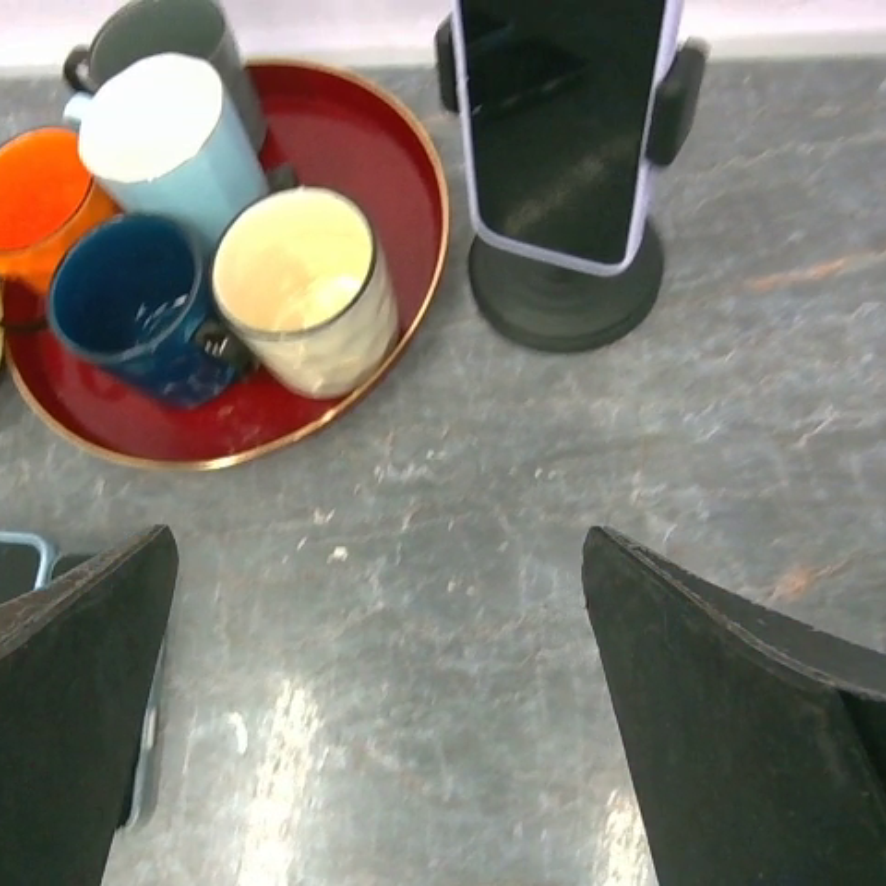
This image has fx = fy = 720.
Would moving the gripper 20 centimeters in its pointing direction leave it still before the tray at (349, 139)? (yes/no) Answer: yes
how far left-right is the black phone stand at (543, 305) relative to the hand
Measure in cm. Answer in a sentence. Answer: It comes to 9.3 centimeters right.
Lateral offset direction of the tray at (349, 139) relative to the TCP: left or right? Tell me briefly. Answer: Should be left.
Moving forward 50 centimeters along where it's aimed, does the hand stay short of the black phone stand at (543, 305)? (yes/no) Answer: no
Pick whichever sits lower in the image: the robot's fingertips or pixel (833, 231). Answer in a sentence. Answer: In the image, the robot's fingertips appear lower than pixel (833, 231).
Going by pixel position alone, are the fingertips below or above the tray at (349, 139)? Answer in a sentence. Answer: The fingertips appear below the tray at (349, 139) in the camera image.
